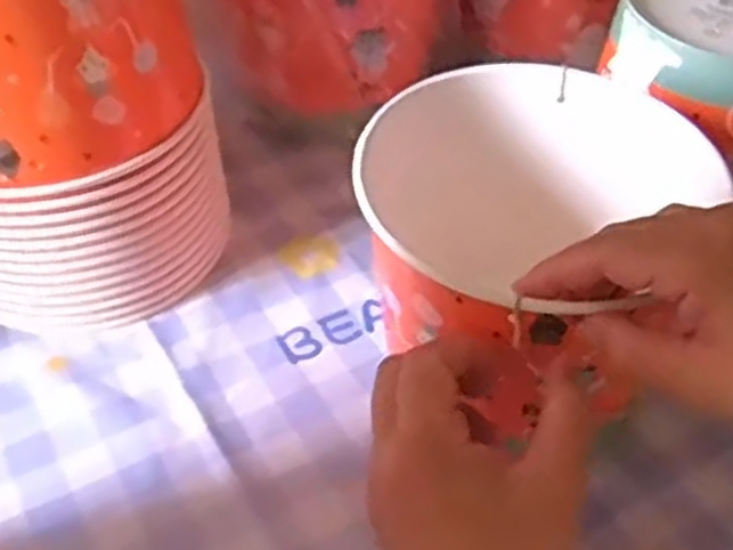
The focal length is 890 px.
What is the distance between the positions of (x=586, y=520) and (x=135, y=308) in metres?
0.271

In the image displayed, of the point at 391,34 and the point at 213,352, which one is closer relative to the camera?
the point at 213,352

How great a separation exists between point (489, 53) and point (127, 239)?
0.303 meters

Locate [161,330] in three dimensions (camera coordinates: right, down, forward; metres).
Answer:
(-0.112, 0.031, 0.501)

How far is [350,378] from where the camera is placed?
477mm

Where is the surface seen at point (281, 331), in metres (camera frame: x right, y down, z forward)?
(-0.047, 0.032, 0.500)

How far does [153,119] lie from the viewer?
0.453 metres

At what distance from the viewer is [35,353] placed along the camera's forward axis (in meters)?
0.489

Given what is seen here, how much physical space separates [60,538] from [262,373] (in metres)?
0.126

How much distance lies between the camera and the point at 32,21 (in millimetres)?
391

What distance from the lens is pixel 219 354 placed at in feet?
1.597

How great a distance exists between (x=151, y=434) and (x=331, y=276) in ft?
0.461

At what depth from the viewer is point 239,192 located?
59.7 cm

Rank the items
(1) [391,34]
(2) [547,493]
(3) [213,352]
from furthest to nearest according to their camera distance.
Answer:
(1) [391,34] > (3) [213,352] > (2) [547,493]

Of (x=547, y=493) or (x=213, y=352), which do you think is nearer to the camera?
(x=547, y=493)

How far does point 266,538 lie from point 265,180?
26.8cm

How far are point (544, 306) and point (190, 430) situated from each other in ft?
0.683

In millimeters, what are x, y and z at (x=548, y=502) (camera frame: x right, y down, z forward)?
(66, 83, 318)

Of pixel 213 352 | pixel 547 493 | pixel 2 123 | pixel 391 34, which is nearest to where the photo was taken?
pixel 547 493

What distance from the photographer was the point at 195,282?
522 mm

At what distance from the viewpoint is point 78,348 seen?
498 mm

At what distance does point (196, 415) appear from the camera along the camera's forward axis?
1.509ft

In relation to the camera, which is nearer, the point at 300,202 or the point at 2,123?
the point at 2,123
